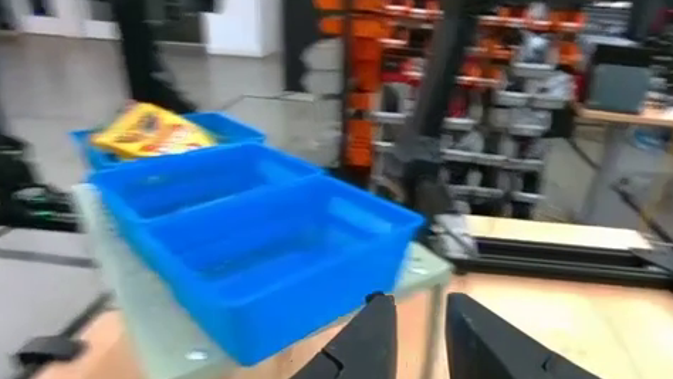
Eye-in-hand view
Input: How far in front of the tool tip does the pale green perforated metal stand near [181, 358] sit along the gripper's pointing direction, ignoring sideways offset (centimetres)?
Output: 12.7 centimeters or so.
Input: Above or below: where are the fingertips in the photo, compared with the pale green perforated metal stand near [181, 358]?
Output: In the photo, the fingertips are above the pale green perforated metal stand near [181, 358].
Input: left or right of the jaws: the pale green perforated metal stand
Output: From what I can see, left.
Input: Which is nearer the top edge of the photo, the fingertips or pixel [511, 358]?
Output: The fingertips are closer to the top edge than pixel [511, 358].
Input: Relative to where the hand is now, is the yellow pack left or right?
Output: Should be left.
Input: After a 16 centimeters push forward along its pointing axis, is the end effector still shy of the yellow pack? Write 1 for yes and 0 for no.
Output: 1
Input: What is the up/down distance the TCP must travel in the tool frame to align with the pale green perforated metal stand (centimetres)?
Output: Nudge it 10.5 centimeters down.
